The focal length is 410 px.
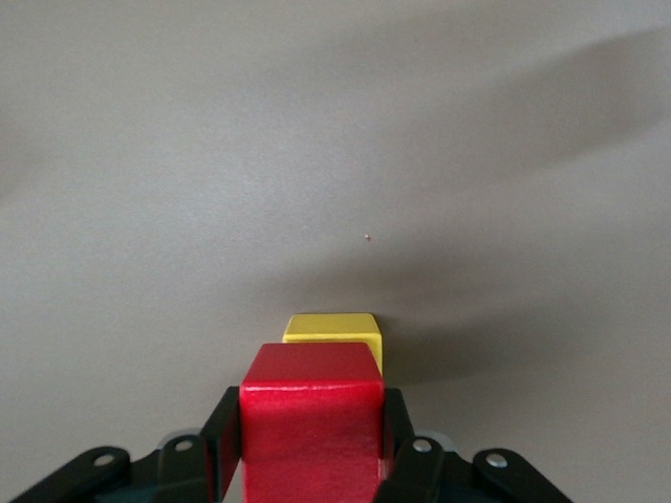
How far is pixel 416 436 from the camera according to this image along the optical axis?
0.119m

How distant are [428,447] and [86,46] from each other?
26.1cm

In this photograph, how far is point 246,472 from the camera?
0.140 meters

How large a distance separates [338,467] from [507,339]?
0.487 ft

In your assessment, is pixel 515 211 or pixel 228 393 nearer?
pixel 228 393

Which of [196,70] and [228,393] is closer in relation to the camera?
[228,393]

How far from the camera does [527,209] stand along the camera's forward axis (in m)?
0.238

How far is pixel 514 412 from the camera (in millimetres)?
249

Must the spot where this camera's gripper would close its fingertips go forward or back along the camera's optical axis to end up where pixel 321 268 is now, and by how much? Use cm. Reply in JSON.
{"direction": "forward", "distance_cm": 7.4}

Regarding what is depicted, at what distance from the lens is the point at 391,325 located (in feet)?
0.793

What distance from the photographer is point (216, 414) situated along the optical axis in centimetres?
13.5

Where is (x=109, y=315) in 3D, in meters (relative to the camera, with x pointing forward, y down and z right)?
(0.238, 0.035, -0.135)

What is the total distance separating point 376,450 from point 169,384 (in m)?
0.154

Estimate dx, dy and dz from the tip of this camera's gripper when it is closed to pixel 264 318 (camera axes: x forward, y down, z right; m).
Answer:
(0.076, -0.026, -0.033)

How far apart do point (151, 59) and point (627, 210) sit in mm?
288

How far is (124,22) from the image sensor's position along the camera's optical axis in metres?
0.223

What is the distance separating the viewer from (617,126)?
23.4 cm

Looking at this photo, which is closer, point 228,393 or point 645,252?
point 228,393

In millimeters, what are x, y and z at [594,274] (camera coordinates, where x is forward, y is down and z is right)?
(243, 11, 154)

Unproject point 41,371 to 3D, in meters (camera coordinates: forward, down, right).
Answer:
(0.240, 0.069, -0.178)

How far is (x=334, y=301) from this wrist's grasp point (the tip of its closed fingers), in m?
0.084

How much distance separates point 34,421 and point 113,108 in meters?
0.193

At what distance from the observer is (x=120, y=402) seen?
24.3 cm

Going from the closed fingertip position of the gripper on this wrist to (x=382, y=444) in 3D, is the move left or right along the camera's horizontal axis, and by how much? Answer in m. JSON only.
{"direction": "right", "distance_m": 0.026}

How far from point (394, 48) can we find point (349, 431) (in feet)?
0.655
